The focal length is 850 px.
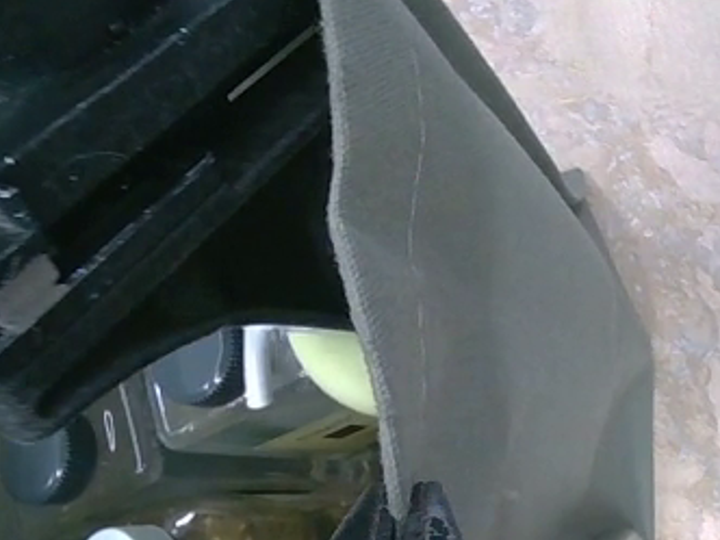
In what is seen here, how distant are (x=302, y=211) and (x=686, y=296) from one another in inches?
10.63

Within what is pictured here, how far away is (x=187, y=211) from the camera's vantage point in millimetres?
128

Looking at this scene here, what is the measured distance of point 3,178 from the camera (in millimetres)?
107

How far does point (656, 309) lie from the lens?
1.271ft

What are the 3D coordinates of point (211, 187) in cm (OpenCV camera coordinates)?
(-2.2, -1.2, 13.2)

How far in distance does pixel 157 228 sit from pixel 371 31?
0.158 feet

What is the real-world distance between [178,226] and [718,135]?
1.108 ft

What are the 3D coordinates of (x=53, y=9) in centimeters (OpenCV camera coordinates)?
(-4.0, -3.4, 12.1)

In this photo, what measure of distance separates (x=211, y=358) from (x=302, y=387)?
32 millimetres

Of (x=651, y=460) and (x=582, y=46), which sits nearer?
(x=651, y=460)

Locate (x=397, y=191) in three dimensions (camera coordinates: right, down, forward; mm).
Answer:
(7, -13, 146)

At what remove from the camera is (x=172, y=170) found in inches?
5.11

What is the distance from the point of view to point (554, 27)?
450 mm

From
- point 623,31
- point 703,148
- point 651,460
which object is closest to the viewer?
point 651,460

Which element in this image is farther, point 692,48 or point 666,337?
point 692,48

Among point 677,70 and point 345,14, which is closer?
point 345,14

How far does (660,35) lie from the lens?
1.382 ft

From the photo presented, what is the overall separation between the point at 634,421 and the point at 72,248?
0.277 m

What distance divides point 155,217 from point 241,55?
3.1 centimetres

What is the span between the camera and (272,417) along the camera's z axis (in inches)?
11.86

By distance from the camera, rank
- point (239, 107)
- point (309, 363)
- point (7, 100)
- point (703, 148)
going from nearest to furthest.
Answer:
point (7, 100)
point (239, 107)
point (309, 363)
point (703, 148)

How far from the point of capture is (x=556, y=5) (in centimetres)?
45.3

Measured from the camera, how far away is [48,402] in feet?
0.379
